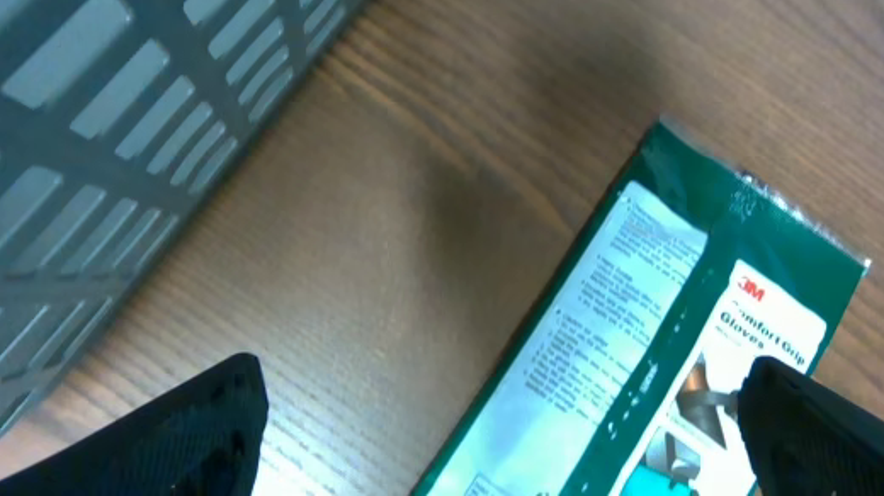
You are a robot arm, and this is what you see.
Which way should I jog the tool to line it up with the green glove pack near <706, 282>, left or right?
Should be right.
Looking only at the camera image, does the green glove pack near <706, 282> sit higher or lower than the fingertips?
In the camera image, the green glove pack near <706, 282> appears higher than the fingertips.
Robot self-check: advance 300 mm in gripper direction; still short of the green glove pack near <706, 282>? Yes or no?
No
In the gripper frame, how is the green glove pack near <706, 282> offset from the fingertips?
The gripper should go 105 mm to the right, 93 mm down and 160 mm forward.
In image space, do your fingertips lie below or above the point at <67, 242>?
The fingertips appear below the point at <67, 242> in the frame.
